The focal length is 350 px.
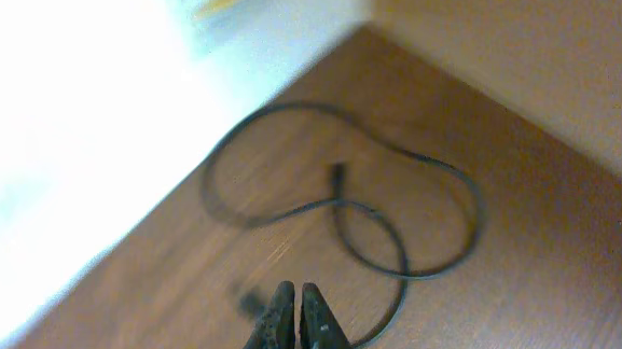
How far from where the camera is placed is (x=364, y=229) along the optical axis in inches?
14.46

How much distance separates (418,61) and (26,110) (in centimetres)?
41.2

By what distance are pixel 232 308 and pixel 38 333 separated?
200 mm

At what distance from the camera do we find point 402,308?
1.098ft

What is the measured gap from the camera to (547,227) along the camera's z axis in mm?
358

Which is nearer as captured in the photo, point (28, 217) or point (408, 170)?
point (28, 217)

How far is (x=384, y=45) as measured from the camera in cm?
46.5

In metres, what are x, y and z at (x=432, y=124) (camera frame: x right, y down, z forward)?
(0.142, -0.059, 0.413)

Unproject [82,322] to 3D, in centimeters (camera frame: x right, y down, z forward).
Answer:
(-23.1, 15.0, 34.3)

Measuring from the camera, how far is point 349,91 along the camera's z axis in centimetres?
43.9

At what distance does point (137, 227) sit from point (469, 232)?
35.4 centimetres

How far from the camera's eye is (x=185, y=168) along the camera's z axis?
40.2cm

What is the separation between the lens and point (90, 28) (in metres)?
0.222

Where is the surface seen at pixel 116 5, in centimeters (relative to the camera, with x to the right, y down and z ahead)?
(-13.0, -11.3, 22.6)

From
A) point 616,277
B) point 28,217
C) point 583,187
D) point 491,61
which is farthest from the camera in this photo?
point 491,61

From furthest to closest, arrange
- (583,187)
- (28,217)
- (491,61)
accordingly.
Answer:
(491,61) > (583,187) > (28,217)

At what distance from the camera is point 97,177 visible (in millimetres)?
312

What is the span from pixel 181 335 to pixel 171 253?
0.082 meters

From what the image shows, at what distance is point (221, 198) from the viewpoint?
1.279ft

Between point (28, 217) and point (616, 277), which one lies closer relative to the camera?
point (28, 217)

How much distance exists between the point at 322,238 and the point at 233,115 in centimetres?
17.4

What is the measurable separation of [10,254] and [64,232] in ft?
0.141

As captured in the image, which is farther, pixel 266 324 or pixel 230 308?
pixel 230 308
